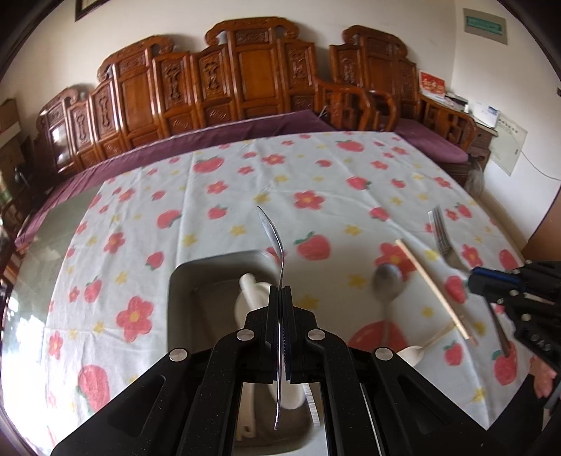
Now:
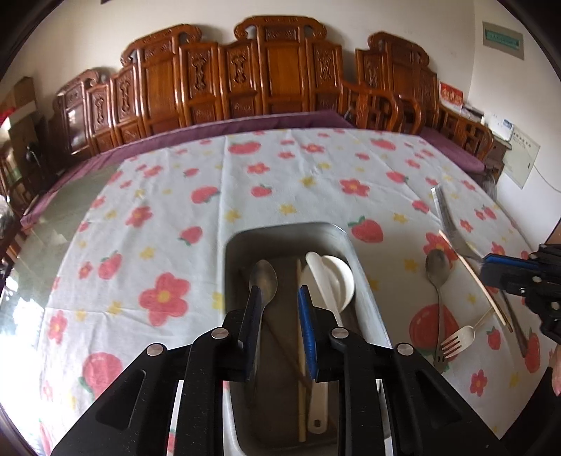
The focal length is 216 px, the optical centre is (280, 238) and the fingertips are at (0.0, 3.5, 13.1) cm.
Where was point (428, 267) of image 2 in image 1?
[376, 281]
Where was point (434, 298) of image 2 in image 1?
[380, 315]
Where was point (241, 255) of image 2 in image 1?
[187, 282]
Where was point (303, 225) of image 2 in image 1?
[239, 254]
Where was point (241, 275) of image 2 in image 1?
[194, 295]
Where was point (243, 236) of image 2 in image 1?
[186, 267]
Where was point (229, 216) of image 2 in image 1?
[186, 240]
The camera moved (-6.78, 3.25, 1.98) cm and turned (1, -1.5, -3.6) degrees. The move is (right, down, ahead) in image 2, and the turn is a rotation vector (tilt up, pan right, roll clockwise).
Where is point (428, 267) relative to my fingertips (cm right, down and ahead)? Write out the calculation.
Same point in image 1: (376, 281)
Lens distortion: too large to triangulate
Depth by eye ≈ 23.0 cm
Right of the camera ≈ 19.2 cm
Down from the camera ≈ 3.7 cm
Offset = (right, down, depth) - fingertips = (19.2, 3.7, 23.0) - (0.0, 3.5, 13.1) = (19.2, 0.2, 9.9) cm
Between the fingers? no
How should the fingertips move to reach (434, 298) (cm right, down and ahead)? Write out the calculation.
Same point in image 1: (380, 315)
Lens distortion: too large to triangulate
Depth by eye ≈ 21.0 cm
Right of the camera ≈ 19.2 cm
Down from the camera ≈ 7.5 cm
Offset = (right, down, depth) - fingertips = (19.2, 7.5, 21.0) - (0.0, 3.5, 13.1) = (19.2, 4.0, 7.9) cm
Between the fingers? no
